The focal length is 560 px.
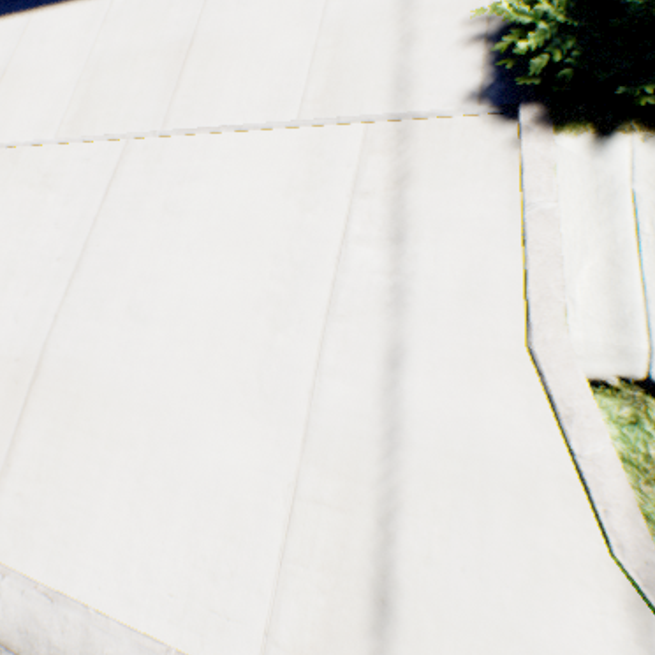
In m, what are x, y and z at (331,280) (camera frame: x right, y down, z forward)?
(0.01, -0.30, 3.43)

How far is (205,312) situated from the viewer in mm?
3641

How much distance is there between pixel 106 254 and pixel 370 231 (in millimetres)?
2050

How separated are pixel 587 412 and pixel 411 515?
0.94m

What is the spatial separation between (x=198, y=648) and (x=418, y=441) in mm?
1541

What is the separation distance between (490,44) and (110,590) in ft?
13.4

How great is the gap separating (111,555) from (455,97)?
350 centimetres

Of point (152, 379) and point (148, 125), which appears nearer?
point (152, 379)

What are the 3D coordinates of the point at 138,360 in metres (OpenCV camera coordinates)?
(-1.27, 0.20, 3.69)

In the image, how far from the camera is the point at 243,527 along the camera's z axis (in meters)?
3.17

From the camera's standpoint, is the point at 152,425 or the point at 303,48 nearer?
the point at 152,425

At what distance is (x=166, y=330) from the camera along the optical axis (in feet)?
12.1

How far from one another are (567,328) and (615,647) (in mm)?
1288

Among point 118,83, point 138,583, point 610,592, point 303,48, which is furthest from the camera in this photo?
point 118,83

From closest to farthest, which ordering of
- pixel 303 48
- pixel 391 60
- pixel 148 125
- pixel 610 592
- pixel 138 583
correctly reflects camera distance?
1. pixel 610 592
2. pixel 138 583
3. pixel 391 60
4. pixel 303 48
5. pixel 148 125

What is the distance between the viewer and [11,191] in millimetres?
4764

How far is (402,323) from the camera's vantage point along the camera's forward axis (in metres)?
3.21

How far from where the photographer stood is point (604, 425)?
2745 millimetres

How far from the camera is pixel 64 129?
482cm

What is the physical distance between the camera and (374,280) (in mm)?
3347

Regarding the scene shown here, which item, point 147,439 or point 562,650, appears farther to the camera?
point 147,439

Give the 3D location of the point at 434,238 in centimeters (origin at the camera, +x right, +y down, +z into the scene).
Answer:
(60, -53, 332)

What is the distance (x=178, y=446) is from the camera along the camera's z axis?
11.3ft
